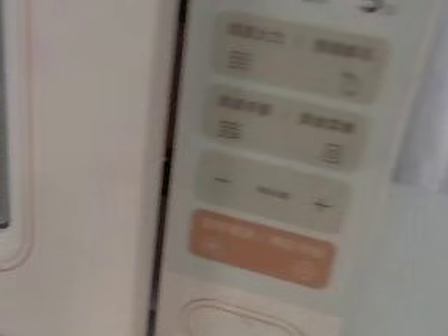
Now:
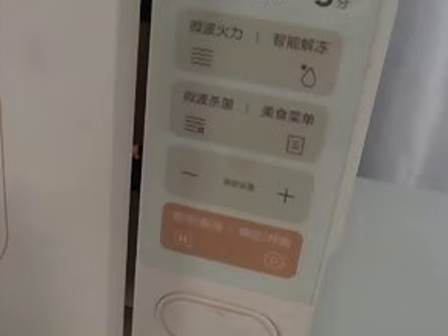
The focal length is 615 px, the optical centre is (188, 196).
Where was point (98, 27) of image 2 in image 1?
[134, 27]
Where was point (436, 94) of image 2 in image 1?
out of view
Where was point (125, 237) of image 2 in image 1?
[152, 241]
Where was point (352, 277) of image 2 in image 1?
[375, 284]
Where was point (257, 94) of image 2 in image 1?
[296, 100]
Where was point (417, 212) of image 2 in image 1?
[441, 218]
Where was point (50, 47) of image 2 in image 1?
[83, 46]
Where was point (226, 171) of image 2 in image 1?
[259, 178]
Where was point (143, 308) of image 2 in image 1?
[168, 314]
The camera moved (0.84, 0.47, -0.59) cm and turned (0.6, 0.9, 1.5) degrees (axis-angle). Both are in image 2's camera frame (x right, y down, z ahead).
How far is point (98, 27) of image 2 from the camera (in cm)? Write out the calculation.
Same point in image 1: (134, 27)
Lens distortion: small
With the camera's turn undone = (134, 27) rotated by (-0.6, -0.9, -1.5) degrees = (120, 35)
Parallax in x = 120 - 98 = 22 px
Pixels from centre = 120 - 188 = -68 px
Depth = (focal length * move right - pixels from centre * move ahead) / parallax = (615 * 0.84 - (-68) * (-0.59)) / 22 = (516.6 - 40.12) / 22 = 476.48 / 22 = 21.7 cm
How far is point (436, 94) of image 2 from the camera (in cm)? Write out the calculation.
Same point in image 1: out of view, so can't triangulate
Depth: about 55.1 cm
